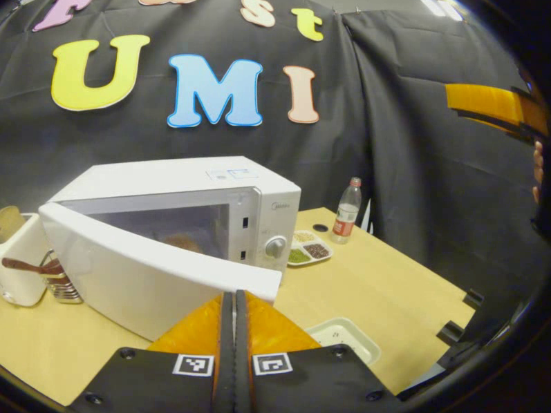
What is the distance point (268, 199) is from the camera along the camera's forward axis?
0.365 meters

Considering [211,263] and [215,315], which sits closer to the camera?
[215,315]

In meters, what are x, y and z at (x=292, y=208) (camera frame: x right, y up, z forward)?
(0.031, -0.004, 0.397)

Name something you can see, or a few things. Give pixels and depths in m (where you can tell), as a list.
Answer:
- toaster (12, 251)
- empty pale tray (346, 337): 0.345 m
- wooden table (384, 281): 0.524 m
- bottle (347, 210): 0.662 m
- microwave oven (177, 219)

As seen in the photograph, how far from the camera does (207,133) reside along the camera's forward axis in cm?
72.3

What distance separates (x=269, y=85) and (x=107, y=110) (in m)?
0.633

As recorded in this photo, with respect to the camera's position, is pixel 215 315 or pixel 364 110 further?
pixel 364 110

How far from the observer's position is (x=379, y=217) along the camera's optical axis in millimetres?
1049

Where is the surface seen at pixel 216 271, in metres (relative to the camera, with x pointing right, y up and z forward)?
(-0.043, -0.057, 0.157)

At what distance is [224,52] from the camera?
25.06 inches

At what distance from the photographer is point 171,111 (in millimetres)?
621

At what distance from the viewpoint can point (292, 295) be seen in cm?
47.2

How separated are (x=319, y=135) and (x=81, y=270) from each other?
3.340 feet

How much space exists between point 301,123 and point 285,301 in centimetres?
81.2

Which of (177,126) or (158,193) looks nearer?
(158,193)

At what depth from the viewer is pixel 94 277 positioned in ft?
0.645

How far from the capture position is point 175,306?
0.172m

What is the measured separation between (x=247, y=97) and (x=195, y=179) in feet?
1.881
